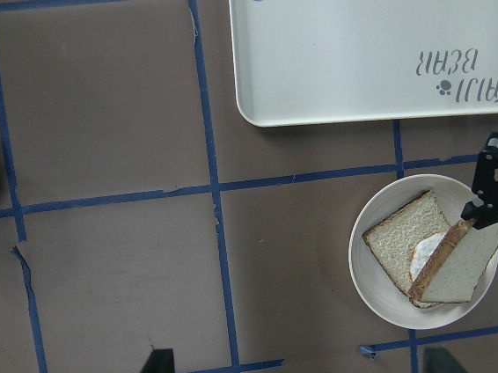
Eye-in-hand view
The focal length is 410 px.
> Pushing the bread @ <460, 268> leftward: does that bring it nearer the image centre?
yes
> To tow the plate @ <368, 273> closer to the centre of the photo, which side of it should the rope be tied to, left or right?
left
